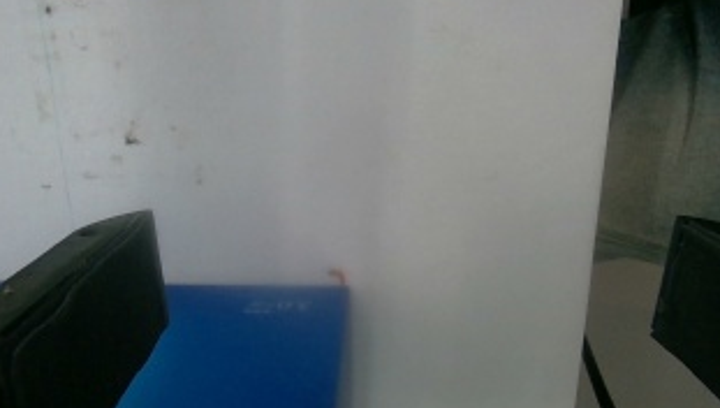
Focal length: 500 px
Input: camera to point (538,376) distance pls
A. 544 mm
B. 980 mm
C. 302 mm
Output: C. 302 mm
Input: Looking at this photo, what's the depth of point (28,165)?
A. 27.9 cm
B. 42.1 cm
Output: A. 27.9 cm
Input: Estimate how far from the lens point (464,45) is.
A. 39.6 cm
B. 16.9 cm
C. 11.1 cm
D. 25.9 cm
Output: D. 25.9 cm
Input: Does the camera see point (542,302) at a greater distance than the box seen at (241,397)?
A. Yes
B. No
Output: A. Yes
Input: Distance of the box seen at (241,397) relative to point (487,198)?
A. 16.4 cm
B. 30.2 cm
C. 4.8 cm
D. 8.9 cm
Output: A. 16.4 cm
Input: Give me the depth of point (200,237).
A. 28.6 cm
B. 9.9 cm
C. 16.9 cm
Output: A. 28.6 cm
